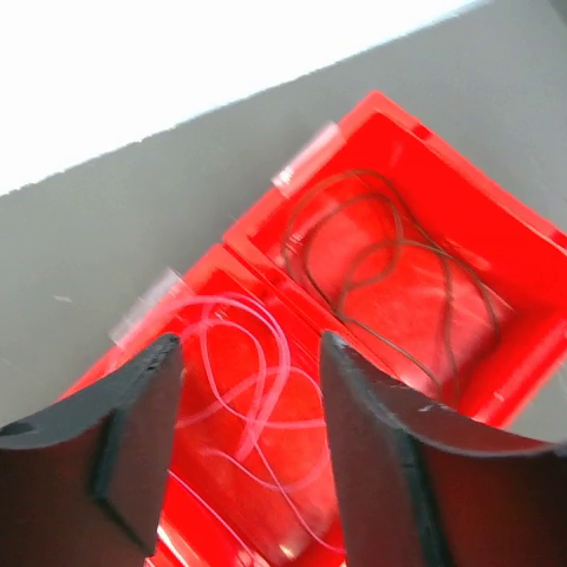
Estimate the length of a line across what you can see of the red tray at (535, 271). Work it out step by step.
Real span ≈ 18.3 cm
Edge pixels: (288, 165), (554, 369)
Span in pixels = √((554 − 288)² + (369 − 165)²) = 335 px
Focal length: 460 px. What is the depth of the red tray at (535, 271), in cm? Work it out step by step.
Depth = focal length × real span / span in pixels = 460 × 18.3 / 335 = 25.1 cm
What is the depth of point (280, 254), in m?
0.308
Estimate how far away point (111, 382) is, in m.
0.100
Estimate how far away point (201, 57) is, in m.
0.331
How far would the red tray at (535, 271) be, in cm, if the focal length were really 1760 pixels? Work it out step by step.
Depth = focal length × real span / span in pixels = 1760 × 18.3 / 335 = 96.1 cm
